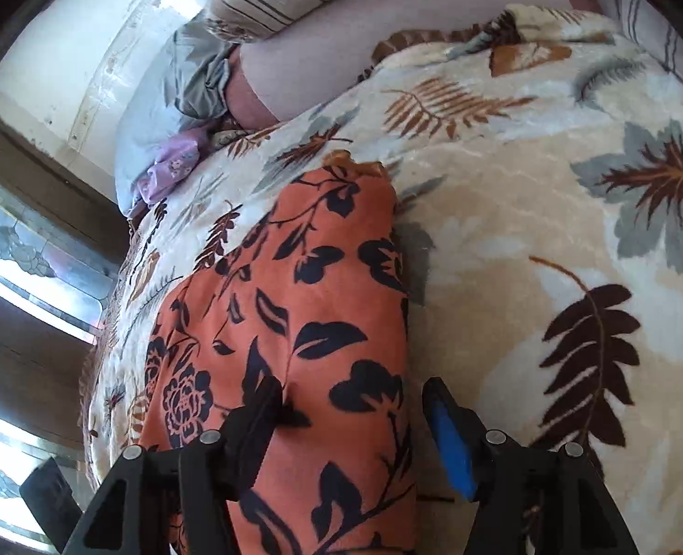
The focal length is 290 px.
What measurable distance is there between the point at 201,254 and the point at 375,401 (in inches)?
14.07

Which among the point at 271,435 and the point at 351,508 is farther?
the point at 271,435

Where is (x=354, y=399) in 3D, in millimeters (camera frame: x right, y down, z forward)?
(5, 44, 97)

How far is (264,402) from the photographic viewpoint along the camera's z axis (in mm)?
94

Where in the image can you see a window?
(15,275)

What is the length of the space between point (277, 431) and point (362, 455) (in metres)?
0.037

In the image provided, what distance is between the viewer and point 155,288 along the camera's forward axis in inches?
17.36

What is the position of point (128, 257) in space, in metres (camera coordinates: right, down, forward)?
(-0.639, -0.077, 0.682)

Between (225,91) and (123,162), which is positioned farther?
(123,162)

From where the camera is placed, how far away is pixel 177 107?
1.531 ft

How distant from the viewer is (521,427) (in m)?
0.095

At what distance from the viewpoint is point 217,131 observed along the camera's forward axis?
552mm

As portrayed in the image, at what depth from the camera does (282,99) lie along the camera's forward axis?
1.475ft

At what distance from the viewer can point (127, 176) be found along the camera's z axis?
0.649 m

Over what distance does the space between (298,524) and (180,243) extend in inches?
19.39

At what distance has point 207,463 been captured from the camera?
0.192ft
